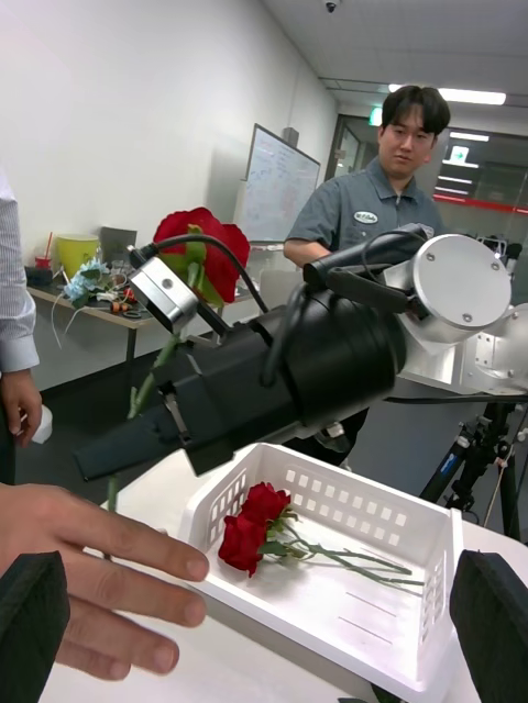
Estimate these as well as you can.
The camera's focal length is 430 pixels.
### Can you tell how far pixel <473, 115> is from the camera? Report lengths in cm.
about 498.6 centimetres

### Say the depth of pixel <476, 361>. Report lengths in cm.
about 35.6 centimetres

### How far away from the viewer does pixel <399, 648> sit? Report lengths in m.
about 0.559 metres

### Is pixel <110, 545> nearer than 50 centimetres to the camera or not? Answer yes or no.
yes

